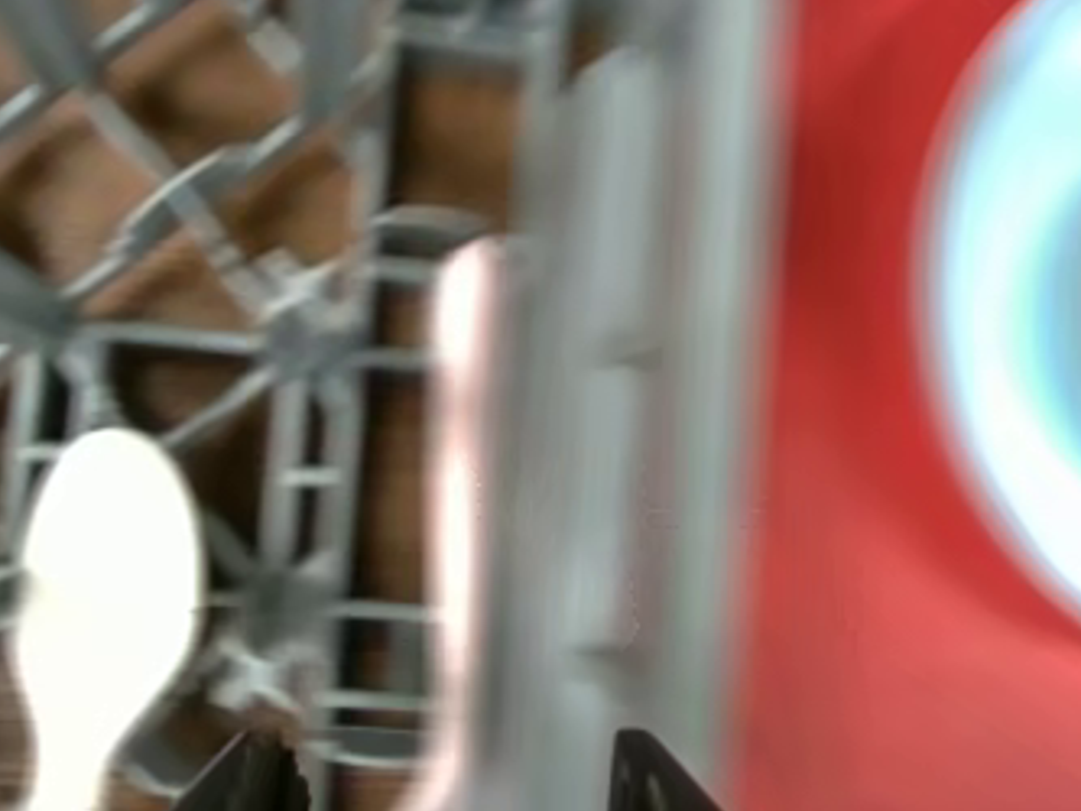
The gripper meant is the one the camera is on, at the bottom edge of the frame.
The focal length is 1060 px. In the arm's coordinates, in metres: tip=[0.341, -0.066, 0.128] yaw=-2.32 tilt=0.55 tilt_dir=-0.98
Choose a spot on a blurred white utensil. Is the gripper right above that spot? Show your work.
Blurred white utensil: at (462, 442)
Where the gripper would land: (365, 619)
Offset right in the picture ≈ 0.018 m
Offset up in the picture ≈ 0.036 m
Picture right, in the arm's axes = (cos(yaw), sin(yaw)) = (cos(-2.32), sin(-2.32)) = (-0.681, -0.732)
Picture up, in the arm's axes = (-sin(yaw), cos(yaw)) = (0.732, -0.681)
Move = offset right * picture right + offset up * picture up = 0.018 * (-0.681, -0.732) + 0.036 * (0.732, -0.681) = (0.014, -0.038) m
Target = tip + move = (0.341, -0.066) + (0.014, -0.038) = (0.355, -0.104) m
Distance to move = sqrt(0.014^2 + (-0.038)^2) = 0.040 m
Lined up (within 0.02 m)? 0.040 >= 0.02, so no
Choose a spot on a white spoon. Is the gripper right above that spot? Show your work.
White spoon: at (95, 634)
Where the gripper would land: (365, 619)
Offset right in the picture ≈ -0.049 m
Offset up in the picture ≈ 0.000 m
Picture right, in the arm's axes = (cos(yaw), sin(yaw)) = (cos(-2.32), sin(-2.32)) = (-0.681, -0.732)
Picture up, in the arm's axes = (-sin(yaw), cos(yaw)) = (0.732, -0.681)
Move = offset right * picture right + offset up * picture up = -0.049 * (-0.681, -0.732) + 0.000 * (0.732, -0.681) = (0.033, 0.036) m
Target = tip + move = (0.341, -0.066) + (0.033, 0.036) = (0.374, -0.030) m
Distance to move = sqrt(0.033^2 + 0.036^2) = 0.049 m
Lined up (within 0.02 m)? 0.049 >= 0.02, so no
